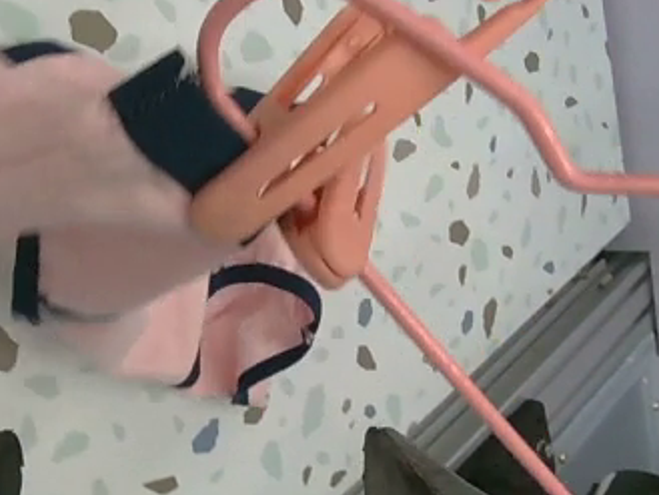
the spot at <395, 393> depth value (centimeters): 46
camera depth of the spot at <447, 9> (centimeters): 48
depth gap the spot at <115, 45> vs the spot at <329, 213> (centimeters): 15
